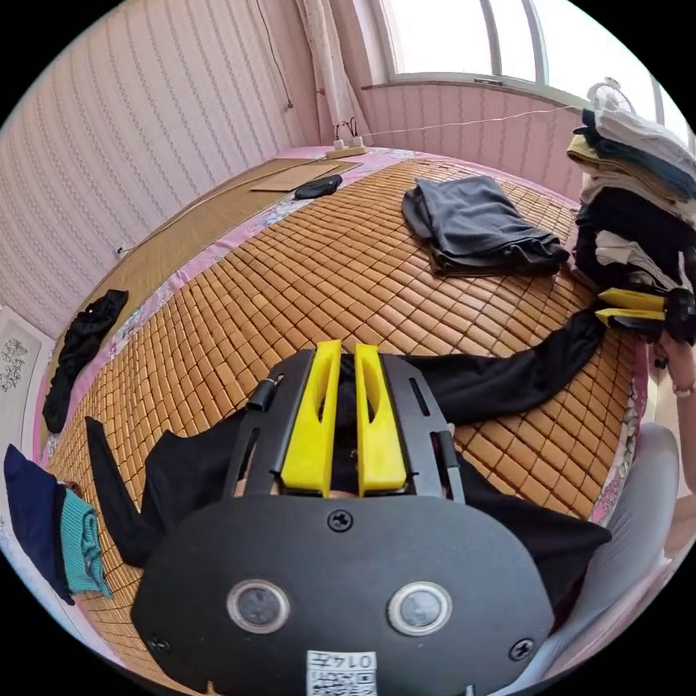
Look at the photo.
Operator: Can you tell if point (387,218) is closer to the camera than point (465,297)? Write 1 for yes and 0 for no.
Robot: 0
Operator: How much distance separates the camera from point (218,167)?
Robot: 1126 millimeters
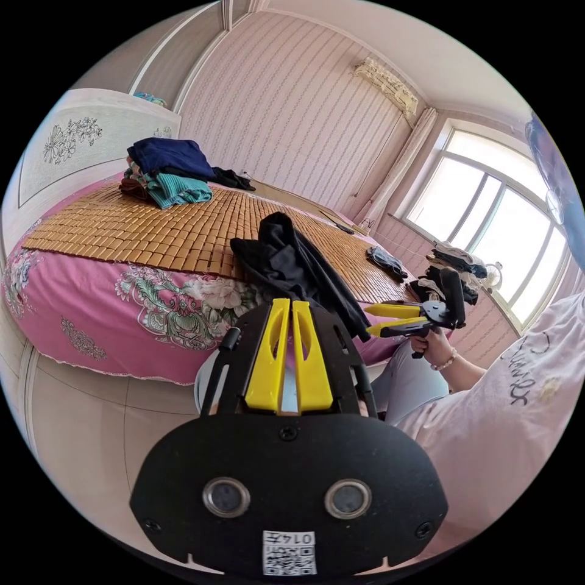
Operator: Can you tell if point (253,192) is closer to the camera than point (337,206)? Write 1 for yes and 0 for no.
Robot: 1
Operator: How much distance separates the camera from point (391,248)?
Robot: 2118 millimeters
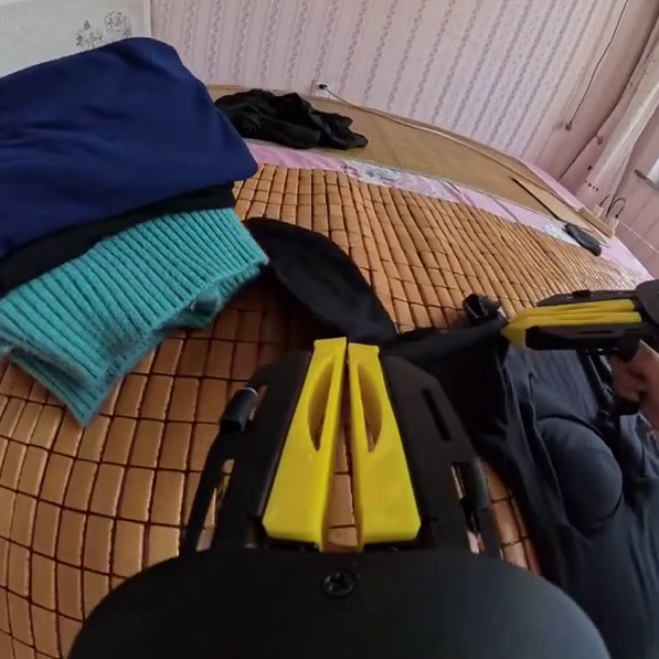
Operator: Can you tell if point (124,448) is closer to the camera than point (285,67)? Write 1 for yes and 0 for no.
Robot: 1
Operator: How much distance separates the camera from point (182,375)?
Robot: 267 millimeters
